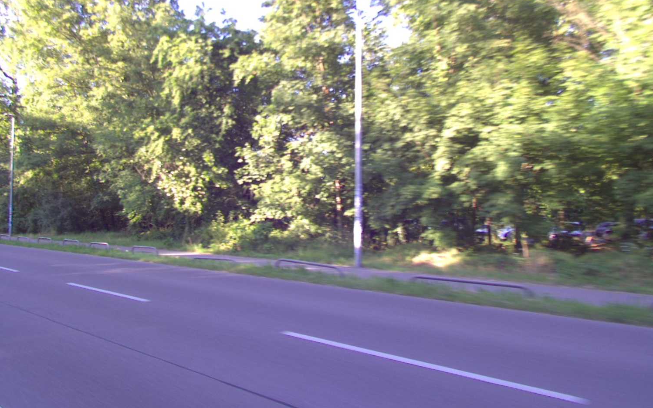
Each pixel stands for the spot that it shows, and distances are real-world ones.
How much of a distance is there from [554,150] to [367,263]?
5795 millimetres

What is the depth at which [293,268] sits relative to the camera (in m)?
11.8

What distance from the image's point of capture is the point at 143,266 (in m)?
11.5

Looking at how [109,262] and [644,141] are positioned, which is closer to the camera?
[644,141]

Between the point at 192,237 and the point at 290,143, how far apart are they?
6.25 meters

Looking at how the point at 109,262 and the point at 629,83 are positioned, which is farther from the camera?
the point at 109,262

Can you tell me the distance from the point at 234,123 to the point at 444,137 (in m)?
10.7

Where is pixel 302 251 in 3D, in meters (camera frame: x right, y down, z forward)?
(-0.93, 1.74, 16.54)

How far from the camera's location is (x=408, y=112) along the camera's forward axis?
13.0 meters

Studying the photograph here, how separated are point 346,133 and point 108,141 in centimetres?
1174

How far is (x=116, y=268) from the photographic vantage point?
1119 cm

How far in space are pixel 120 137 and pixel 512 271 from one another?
753 inches

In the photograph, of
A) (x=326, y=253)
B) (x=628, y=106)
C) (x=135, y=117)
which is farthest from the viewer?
(x=135, y=117)

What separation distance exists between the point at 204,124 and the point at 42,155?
14.3 meters

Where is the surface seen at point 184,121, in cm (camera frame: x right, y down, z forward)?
(-801, -451, 2390)

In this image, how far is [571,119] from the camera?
10.8 meters

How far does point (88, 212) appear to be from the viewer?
30.6 metres

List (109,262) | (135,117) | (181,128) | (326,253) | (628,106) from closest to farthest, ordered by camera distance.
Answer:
(628,106) < (109,262) < (326,253) < (181,128) < (135,117)

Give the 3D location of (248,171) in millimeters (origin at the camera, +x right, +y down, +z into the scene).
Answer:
(-4001, -1619, 21806)

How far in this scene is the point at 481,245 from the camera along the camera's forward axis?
17.1 metres

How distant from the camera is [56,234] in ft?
93.9

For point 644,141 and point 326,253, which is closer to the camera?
point 644,141

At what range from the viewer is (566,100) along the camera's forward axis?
11162 millimetres
